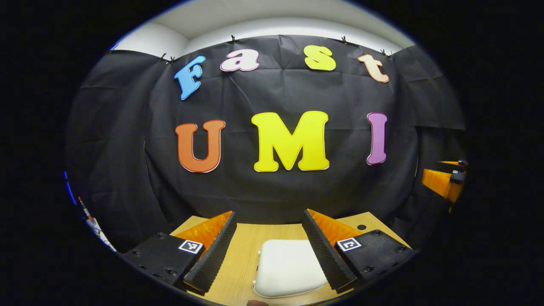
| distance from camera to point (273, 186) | 59.7 centimetres |
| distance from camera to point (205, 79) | 56.7 centimetres |
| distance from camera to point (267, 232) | 54.6 centimetres |
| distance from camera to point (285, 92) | 55.4 centimetres |
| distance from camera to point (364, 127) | 54.1 centimetres |
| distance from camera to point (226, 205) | 62.0 centimetres |
